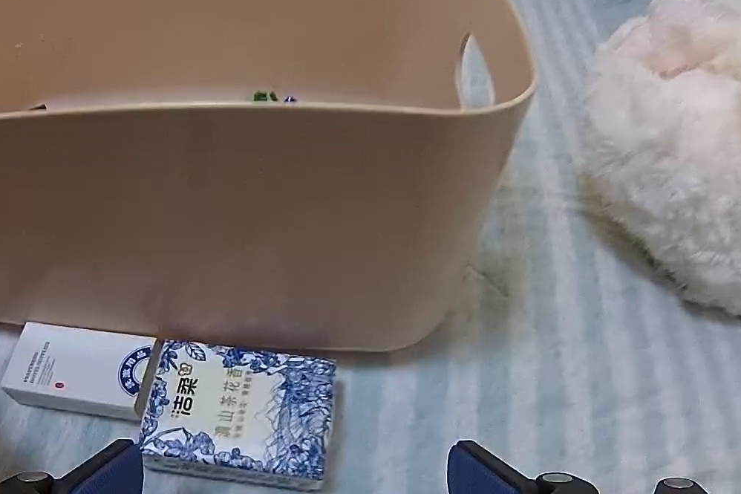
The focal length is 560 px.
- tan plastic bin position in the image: column 171, row 214
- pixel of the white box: column 76, row 370
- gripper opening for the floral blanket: floral blanket not found
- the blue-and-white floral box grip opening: 6 cm
